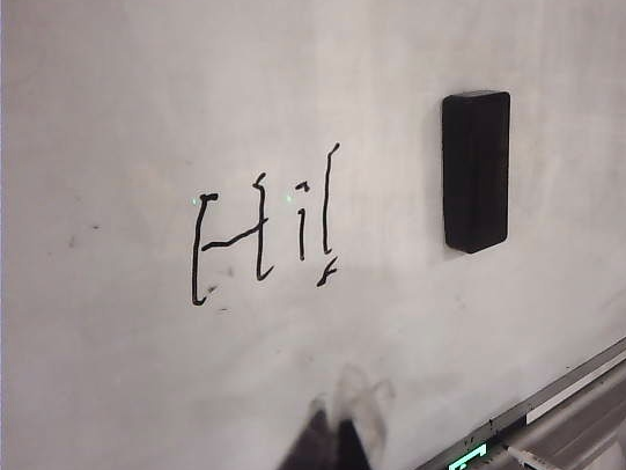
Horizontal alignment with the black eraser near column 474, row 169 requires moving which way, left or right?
Right.
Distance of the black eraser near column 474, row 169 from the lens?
40.4 cm.
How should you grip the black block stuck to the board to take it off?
Grasp its long sides and pull outward
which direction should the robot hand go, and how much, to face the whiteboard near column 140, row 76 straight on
11.4 cm to the left, then 1.1 cm up.
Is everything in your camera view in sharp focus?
No, the dark shape at the bottom is blurry
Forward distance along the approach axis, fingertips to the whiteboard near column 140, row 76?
20.3 cm.
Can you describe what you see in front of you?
A whiteboard with "Hi!" handwritten in black, a black rectangular block attached to the right of the writing, and a ledge along the lower right.
